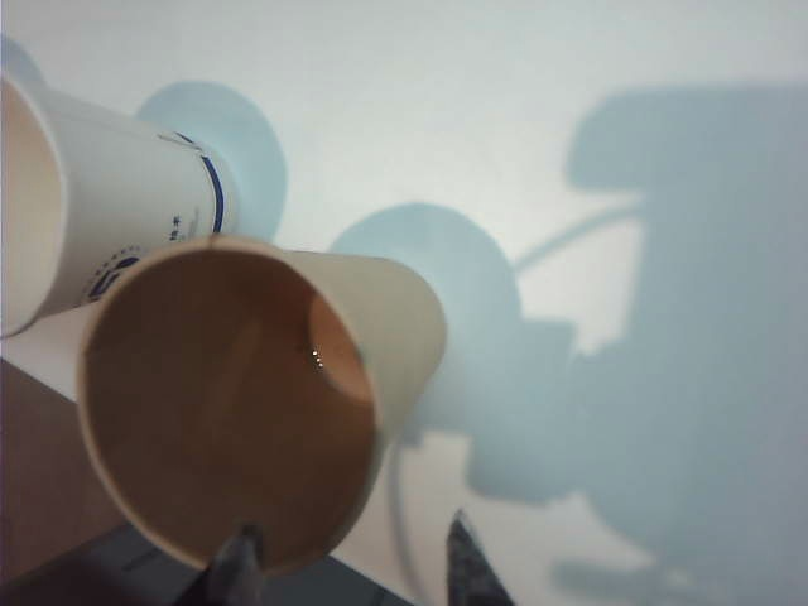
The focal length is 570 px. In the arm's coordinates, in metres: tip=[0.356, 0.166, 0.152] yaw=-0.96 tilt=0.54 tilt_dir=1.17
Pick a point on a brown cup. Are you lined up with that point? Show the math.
Brown cup: at (234, 404)
Going straight down, the gripper lands at: (486, 377)
Gap right in the picture ≈ -0.066 m
Gap up in the picture ≈ -0.002 m
Picture right, in the arm's axes = (cos(yaw), sin(yaw)) = (cos(-0.96), sin(-0.96)) = (0.574, -0.819)
Picture up, in the arm's axes = (-sin(yaw), cos(yaw)) = (0.819, 0.574)
Move = gap right × picture right + gap up × picture up = -0.066 × (0.574, -0.819) + (-0.002) × (0.819, 0.574) = (-0.040, 0.053) m
New position = tip + move = (0.356, 0.166) + (-0.040, 0.053) = (0.316, 0.219) m
Distance to move = √((-0.040)² + 0.053²) = 0.066 m
Lined up (within 0.02 m)? 0.066 ≥ 0.02, so no
